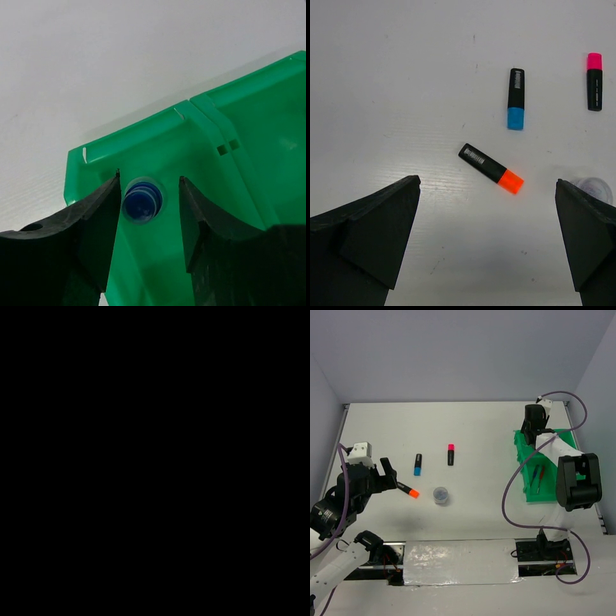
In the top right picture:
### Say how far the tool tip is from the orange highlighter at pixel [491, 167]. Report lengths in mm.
220

